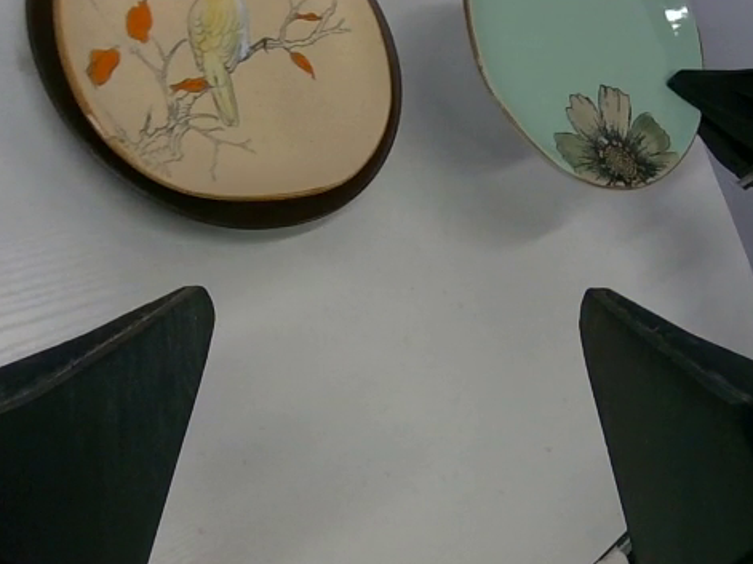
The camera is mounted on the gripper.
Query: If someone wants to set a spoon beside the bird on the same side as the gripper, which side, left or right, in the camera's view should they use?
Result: right
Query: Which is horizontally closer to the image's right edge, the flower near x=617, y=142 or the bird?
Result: the flower
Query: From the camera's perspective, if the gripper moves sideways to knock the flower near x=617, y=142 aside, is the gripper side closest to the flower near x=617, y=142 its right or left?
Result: right
